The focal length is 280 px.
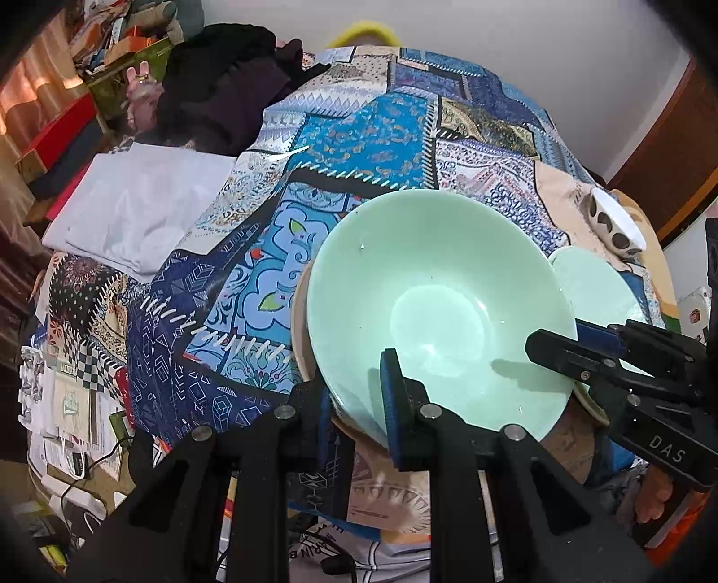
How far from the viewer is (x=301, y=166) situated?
0.895ft

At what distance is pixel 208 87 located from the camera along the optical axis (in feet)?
1.20

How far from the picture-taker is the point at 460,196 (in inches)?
5.81

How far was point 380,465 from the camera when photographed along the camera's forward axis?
5.60 inches

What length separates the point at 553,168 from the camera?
0.35 metres

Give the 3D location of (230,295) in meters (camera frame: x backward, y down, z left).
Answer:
(-0.198, 0.004, 0.100)

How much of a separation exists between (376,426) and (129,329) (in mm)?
223

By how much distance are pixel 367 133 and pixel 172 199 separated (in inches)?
13.67

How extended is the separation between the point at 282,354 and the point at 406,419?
11.5 centimetres

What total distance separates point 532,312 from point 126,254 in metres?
0.55

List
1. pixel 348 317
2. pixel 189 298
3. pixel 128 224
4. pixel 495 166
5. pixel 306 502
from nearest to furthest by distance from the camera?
pixel 348 317 → pixel 306 502 → pixel 189 298 → pixel 495 166 → pixel 128 224

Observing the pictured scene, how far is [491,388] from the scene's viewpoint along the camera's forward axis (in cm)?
13.5

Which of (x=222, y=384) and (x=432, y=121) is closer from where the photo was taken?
(x=222, y=384)

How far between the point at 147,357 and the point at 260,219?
0.579ft

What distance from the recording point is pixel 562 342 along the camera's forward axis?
105mm

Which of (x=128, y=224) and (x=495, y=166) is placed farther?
(x=128, y=224)

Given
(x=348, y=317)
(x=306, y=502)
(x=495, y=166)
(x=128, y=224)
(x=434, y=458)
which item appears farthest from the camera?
(x=128, y=224)

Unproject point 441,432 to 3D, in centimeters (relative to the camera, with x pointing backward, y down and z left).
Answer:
(-6.6, 3.9, -2.2)

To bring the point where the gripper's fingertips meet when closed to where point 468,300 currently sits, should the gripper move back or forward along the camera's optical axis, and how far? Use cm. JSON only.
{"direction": "forward", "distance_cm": 3.1}

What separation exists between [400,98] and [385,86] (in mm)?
95

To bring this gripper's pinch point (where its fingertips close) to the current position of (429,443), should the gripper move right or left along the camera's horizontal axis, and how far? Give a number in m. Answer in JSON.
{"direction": "right", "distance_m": 0.020}

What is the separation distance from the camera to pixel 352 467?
0.14 meters

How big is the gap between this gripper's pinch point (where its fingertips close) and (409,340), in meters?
0.04

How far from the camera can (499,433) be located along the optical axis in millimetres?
66

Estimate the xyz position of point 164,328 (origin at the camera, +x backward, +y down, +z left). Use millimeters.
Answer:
(-167, 29, 146)

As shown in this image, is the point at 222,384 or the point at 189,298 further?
the point at 189,298

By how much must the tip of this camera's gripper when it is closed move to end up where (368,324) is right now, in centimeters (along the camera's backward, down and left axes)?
(-1.0, -1.7, -0.4)
